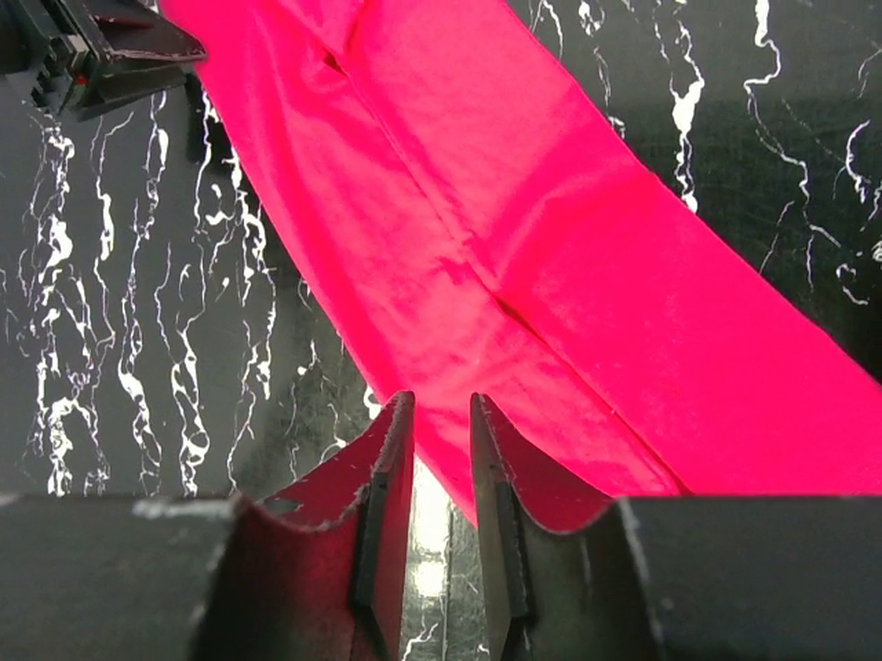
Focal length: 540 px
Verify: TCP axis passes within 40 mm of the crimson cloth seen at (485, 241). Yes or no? no
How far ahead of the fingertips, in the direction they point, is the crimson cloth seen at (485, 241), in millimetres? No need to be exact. roughly 175 mm
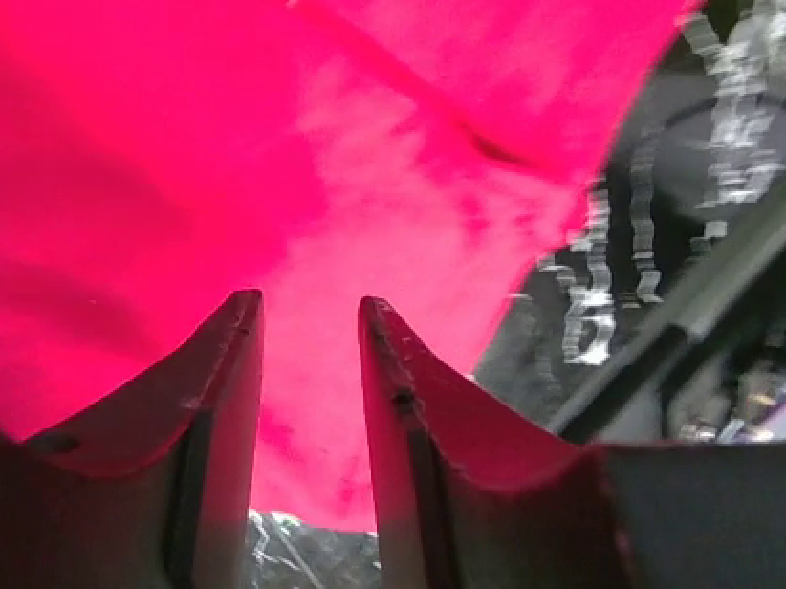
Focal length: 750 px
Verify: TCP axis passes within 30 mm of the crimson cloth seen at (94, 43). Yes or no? no
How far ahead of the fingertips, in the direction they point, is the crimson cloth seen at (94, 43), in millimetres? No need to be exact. roughly 27 mm
